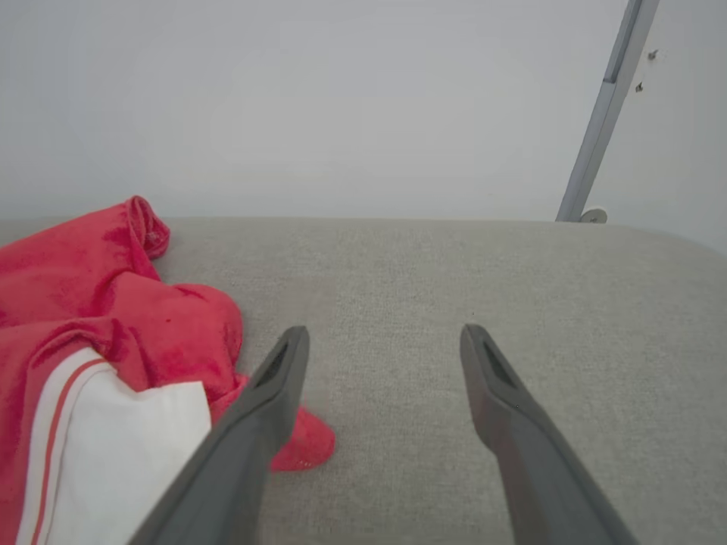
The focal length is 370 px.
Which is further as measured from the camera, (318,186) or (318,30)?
(318,186)

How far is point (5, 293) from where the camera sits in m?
0.245

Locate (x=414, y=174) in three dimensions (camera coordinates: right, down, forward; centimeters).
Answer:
(7.1, -13.6, 52.1)

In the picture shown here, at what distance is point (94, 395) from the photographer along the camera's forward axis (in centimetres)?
17.8

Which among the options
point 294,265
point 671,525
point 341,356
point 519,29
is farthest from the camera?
point 519,29

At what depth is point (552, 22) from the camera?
39.7 cm

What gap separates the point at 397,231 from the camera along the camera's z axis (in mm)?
367

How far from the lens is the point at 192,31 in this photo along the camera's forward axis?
421 mm

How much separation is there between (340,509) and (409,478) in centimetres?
3.7

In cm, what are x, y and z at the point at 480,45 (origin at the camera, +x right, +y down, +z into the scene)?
(13.1, -25.6, 41.6)

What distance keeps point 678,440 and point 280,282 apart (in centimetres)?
27.6

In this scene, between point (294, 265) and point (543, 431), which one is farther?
point (294, 265)

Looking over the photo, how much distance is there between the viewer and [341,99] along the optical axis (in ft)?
1.516

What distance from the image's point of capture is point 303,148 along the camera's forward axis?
50.5 centimetres

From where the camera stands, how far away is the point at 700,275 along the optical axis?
1.029 ft

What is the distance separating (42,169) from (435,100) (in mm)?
558

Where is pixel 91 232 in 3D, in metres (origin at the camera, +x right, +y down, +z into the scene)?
(-0.201, -0.029, 0.282)

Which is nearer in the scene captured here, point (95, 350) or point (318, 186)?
point (95, 350)

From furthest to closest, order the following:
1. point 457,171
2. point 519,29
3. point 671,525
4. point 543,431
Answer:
1. point 457,171
2. point 519,29
3. point 671,525
4. point 543,431

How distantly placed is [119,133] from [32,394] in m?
0.443

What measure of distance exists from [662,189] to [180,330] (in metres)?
0.709

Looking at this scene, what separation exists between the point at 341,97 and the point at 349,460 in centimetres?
40.9

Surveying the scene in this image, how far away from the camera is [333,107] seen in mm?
469
